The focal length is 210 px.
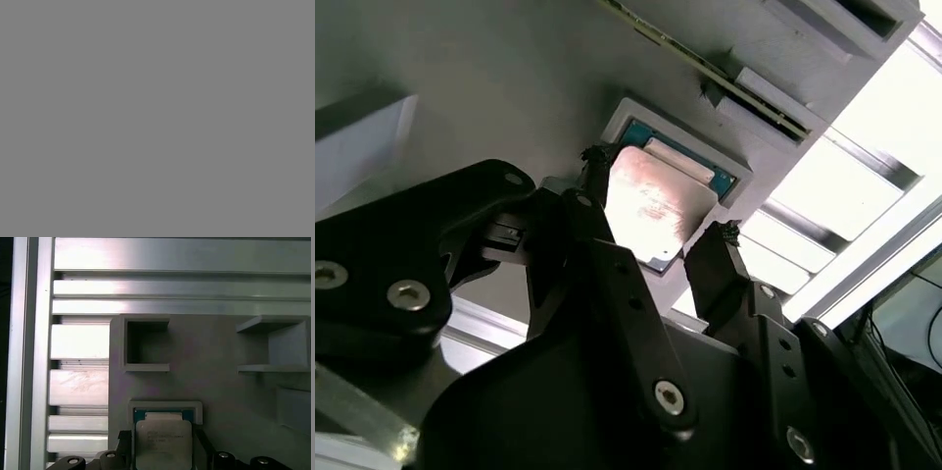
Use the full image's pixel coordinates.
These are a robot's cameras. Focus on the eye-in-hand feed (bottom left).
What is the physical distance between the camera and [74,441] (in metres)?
0.174

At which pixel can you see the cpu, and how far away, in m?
(163, 439), 0.150 m

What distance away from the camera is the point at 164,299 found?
0.606 ft

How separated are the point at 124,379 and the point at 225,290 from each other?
11.9 cm

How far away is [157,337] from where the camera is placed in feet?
0.572

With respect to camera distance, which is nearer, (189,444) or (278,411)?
(189,444)

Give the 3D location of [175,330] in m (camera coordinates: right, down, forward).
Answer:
(0.016, -0.020, 0.176)

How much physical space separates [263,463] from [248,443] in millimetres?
76

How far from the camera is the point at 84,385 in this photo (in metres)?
0.177

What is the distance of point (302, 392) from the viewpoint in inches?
5.90

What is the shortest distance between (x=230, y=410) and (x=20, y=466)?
7.28 inches

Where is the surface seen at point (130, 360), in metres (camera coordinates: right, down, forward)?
(-0.018, 0.006, 0.152)

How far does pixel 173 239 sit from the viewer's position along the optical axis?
0.613 feet

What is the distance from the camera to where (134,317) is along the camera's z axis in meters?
0.140

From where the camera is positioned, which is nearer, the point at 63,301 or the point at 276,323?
the point at 276,323

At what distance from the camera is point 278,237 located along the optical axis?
19.1cm

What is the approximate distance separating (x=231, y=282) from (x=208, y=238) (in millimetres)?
46
